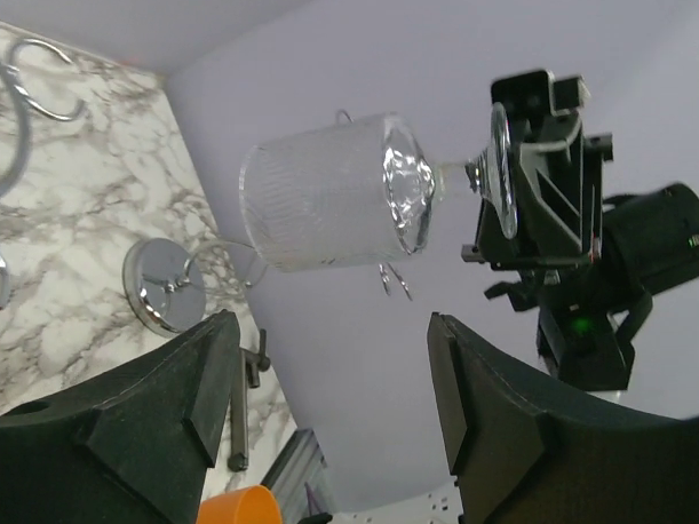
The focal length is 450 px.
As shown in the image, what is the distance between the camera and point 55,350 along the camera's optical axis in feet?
1.542

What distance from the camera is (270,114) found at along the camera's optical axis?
829 millimetres

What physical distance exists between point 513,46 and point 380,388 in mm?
638

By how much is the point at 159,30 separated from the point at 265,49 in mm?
185

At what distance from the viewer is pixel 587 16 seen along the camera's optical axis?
0.666 m

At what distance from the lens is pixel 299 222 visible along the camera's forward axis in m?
0.195

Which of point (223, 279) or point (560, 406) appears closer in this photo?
point (560, 406)

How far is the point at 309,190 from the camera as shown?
7.45 inches

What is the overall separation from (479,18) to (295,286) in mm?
558

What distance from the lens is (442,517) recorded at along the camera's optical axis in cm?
50.8

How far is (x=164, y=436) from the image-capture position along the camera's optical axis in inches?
3.66

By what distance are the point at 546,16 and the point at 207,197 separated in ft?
2.165

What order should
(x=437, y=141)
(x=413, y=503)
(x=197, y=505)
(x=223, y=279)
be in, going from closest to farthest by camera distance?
(x=197, y=505)
(x=413, y=503)
(x=437, y=141)
(x=223, y=279)

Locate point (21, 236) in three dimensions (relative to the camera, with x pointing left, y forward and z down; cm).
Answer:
(34.9, 47.4, -2.7)

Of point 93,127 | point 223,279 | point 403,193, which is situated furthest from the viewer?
point 223,279

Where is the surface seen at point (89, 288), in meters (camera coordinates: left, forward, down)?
(0.311, 0.535, 0.032)

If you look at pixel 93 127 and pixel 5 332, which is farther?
pixel 93 127

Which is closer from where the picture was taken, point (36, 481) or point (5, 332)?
point (36, 481)

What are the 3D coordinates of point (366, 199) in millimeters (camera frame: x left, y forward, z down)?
(-7, 181, -25)

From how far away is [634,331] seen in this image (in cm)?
34.4

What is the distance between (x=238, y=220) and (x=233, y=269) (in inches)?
3.79

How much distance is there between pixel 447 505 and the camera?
0.516 metres

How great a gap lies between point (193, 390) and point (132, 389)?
0.087 feet
